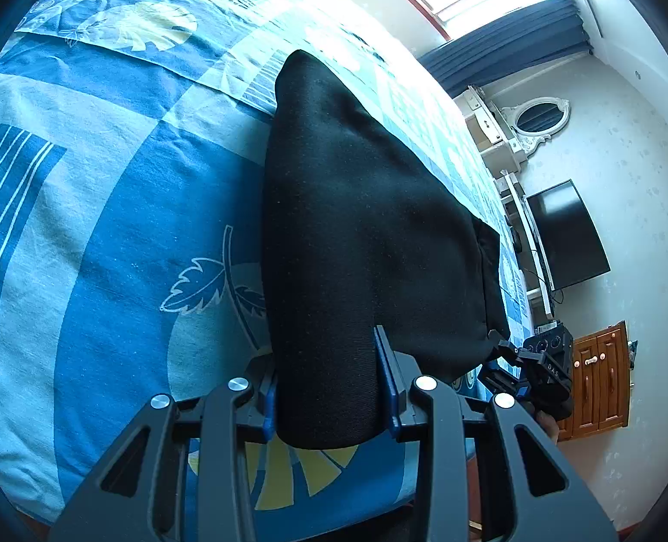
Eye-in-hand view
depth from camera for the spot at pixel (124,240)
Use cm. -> 9.2cm
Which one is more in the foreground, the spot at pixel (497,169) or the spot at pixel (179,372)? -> the spot at pixel (179,372)
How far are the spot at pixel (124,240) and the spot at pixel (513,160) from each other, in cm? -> 276.1cm
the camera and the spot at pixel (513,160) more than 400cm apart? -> nope
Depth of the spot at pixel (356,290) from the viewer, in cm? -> 10.0cm
